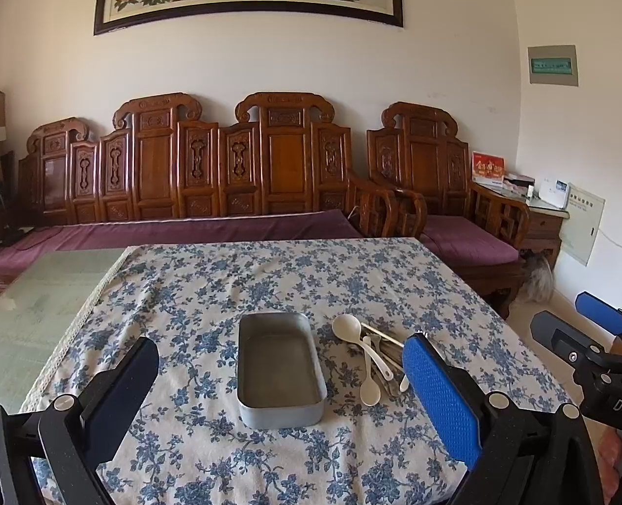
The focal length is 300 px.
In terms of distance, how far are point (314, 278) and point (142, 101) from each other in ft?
4.538

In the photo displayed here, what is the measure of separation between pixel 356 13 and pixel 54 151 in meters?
1.972

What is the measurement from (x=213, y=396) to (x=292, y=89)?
1.532 metres

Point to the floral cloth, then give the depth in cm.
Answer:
(207, 292), 67.4 cm

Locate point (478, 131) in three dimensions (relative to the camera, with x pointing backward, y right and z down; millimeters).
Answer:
(-1700, 1153, -810)

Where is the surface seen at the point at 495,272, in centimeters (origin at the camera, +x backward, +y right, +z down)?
(-123.1, 87.2, 9.3)

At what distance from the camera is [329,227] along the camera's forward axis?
4.573 feet

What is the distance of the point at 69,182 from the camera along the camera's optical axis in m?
1.321

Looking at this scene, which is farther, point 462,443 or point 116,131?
point 116,131

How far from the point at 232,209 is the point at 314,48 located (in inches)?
39.88

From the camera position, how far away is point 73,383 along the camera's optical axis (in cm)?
36.4

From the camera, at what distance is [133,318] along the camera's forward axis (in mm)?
542

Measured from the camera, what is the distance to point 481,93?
1602 mm

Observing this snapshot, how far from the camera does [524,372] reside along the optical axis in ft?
1.500

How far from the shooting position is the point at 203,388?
1.394ft

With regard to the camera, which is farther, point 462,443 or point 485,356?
point 485,356

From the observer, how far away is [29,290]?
58.1 cm

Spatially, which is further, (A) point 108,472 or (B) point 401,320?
(B) point 401,320
